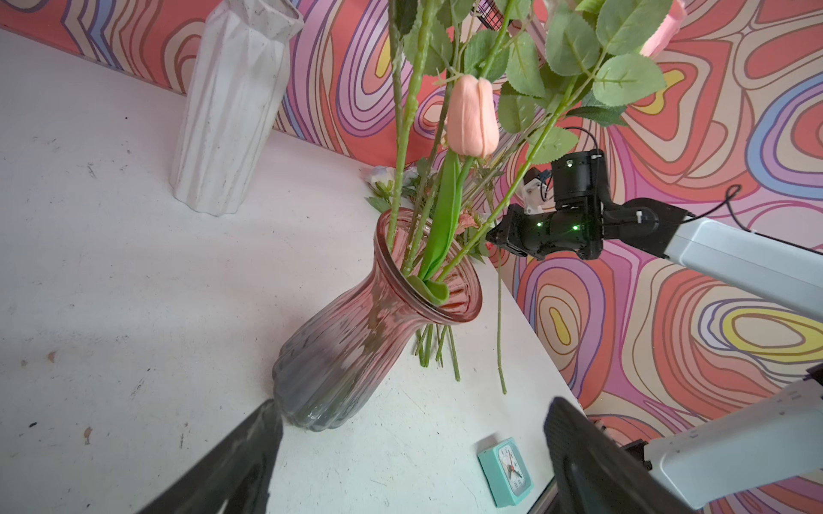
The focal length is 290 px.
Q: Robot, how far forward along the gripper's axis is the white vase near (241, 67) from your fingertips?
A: 25.3cm
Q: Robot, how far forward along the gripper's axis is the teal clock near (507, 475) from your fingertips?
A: 15.4cm
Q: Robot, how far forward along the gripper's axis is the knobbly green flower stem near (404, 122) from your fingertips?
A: 11.3cm
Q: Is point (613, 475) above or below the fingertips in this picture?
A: below
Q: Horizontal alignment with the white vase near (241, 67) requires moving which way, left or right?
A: left
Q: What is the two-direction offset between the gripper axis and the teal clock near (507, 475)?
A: right: 12.5cm, then down: 33.0cm
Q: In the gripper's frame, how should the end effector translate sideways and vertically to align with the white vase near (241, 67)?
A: left: 15.8cm, then up: 11.2cm
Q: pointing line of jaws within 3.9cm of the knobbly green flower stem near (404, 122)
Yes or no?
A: no
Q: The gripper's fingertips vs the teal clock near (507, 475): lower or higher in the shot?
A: higher
